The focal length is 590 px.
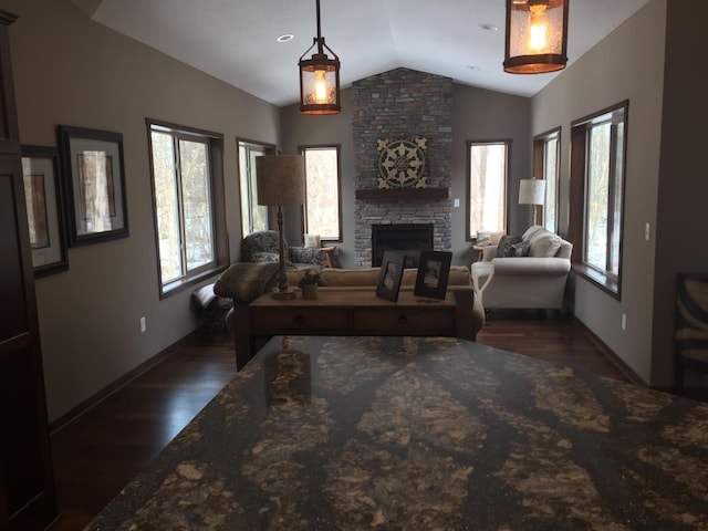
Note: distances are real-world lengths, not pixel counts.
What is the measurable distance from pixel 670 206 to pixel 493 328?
2.56 metres

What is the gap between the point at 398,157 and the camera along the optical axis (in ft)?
28.8

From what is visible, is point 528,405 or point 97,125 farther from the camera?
point 97,125

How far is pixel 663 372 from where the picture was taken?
3.98 meters

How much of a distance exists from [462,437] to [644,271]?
326cm

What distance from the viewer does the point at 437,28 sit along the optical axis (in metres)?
6.15

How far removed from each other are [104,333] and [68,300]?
20.6 inches

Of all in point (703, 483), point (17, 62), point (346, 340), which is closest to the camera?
point (703, 483)

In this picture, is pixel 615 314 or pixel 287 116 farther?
pixel 287 116

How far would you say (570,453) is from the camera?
127 cm

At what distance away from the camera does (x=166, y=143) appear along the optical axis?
5.55m

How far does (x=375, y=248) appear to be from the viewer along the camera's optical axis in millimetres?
9094

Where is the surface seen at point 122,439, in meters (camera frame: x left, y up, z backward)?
(1.40, -1.05, -3.55)

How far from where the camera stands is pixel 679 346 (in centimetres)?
385

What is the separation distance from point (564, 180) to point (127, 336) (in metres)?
4.87

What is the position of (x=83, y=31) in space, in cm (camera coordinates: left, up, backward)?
(182, 157, -395)

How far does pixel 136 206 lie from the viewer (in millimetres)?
4699

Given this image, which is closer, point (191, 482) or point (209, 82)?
point (191, 482)

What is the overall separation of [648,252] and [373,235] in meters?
5.35

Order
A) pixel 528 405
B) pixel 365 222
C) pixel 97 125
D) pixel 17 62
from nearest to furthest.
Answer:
1. pixel 528 405
2. pixel 17 62
3. pixel 97 125
4. pixel 365 222

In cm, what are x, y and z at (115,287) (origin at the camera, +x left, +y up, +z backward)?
(177, -16, -436)

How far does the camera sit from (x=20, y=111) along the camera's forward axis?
334 cm

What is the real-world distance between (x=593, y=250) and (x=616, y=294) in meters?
1.51
